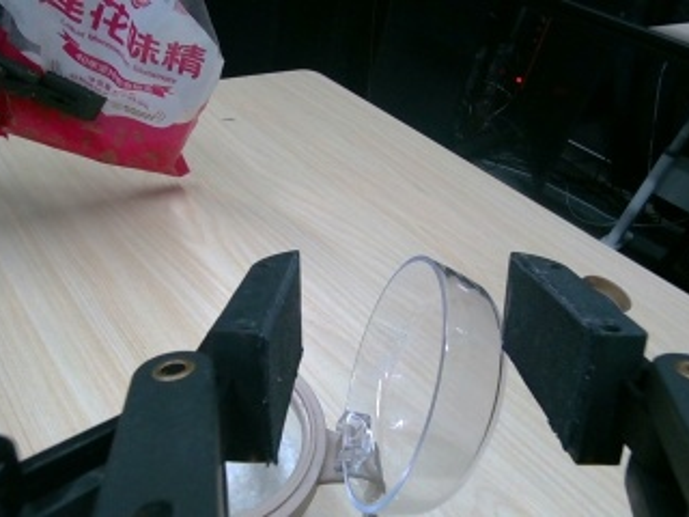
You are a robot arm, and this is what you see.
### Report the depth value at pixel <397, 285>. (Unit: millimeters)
172 millimeters from the camera.

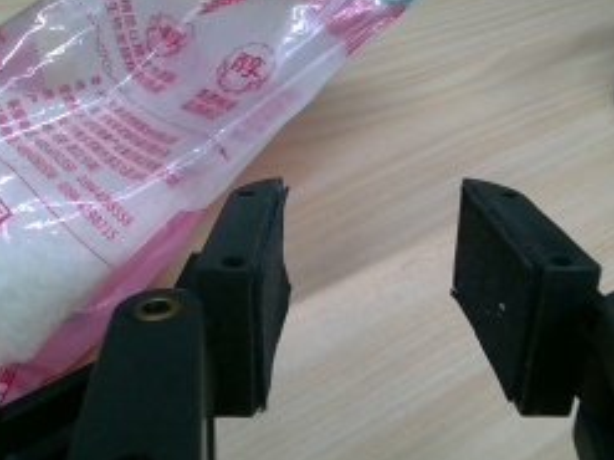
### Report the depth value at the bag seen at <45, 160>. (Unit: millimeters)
152 millimeters from the camera.

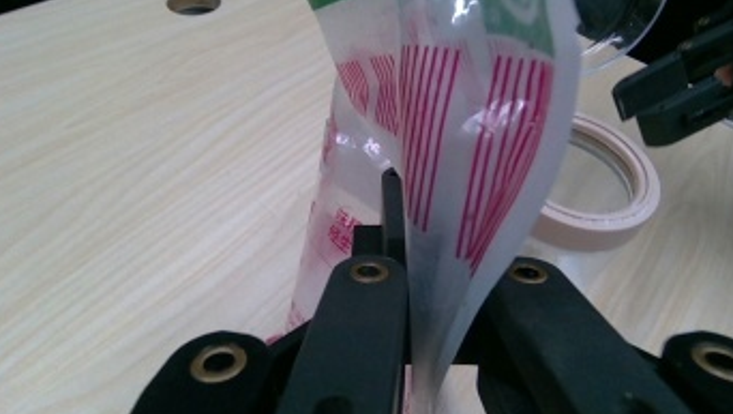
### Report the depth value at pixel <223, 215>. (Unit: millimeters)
292 millimeters from the camera.

